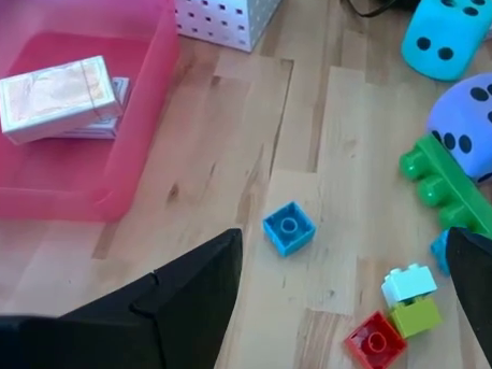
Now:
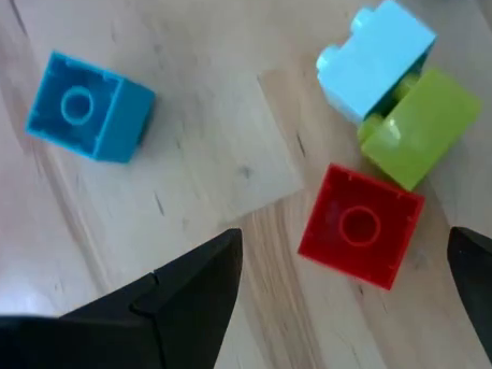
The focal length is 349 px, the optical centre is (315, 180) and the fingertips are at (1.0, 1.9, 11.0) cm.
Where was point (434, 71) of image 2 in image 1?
[431, 300]
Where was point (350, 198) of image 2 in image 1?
[378, 328]
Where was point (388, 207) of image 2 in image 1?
[392, 340]
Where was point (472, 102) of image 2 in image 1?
[439, 319]
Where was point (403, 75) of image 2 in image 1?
[419, 294]
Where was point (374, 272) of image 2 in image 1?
[374, 365]
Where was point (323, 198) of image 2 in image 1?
[367, 322]
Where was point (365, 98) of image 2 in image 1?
[402, 294]
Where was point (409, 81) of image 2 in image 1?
[420, 298]
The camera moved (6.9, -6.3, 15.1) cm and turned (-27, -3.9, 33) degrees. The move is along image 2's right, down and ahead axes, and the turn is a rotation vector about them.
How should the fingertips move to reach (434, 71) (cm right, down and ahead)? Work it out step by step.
Match in image 1: (431, 300)
Lens distortion: small
With the camera's turn undone = (431, 300) rotated by (27, 3.9, -33) degrees = (458, 49)
Disparity in x = 458 − 434 = 24 px
Pixels from centre = 458 − 315 = 143 px
Depth = (focal length × move right − pixels from centre × move ahead) ÷ disparity = (349 × 6.9 − 143 × 15.1) ÷ 24 = (2408.1 − 2159.3) ÷ 24 = 248.8 ÷ 24 = 10.4 cm
Right of the camera = (x − centre x) × depth ÷ focal length = (434 − 315) × 10.4 ÷ 349 = 3.5 cm
Down from the camera = (y − centre y) × depth ÷ focal length = (71 − 180) × 10.4 ÷ 349 = -3.2 cm
From the fingertips = (right, down, depth) − fingertips = (3.5, -3.2, 10.4) − (1.0, 1.9, 11.0) = (2.5, -5.1, -0.6) cm
Is that point where the fingertips would close? no
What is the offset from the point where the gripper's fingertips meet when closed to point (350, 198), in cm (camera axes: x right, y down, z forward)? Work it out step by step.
Match in image 1: (378, 328)
Lens distortion: small
With the camera's turn undone = (378, 328) rotated by (27, 3.9, -33) degrees = (421, 103)
Disparity in y = 103 − 198 = -95 px
Pixels from centre = 103 − 180 = -77 px
Depth = (focal length × move down − pixels from centre × move ahead) ÷ disparity = (349 × (-6.3) − (-77) × 15.1) ÷ (-95) = (-2198.7 − (-1162.7)) ÷ (-95) = -1036 ÷ (-95) = 10.9 cm
Right of the camera = (x − centre x) × depth ÷ focal length = (350 − 315) × 10.9 ÷ 349 = 1.1 cm
Down from the camera = (y − centre y) × depth ÷ focal length = (198 − 180) × 10.9 ÷ 349 = 0.6 cm
From the fingertips = (right, down, depth) − fingertips = (1.1, 0.6, 10.9) − (1.0, 1.9, 11.0) = (0.1, -1.3, -0.1) cm
Is that point where the fingertips would close? maybe
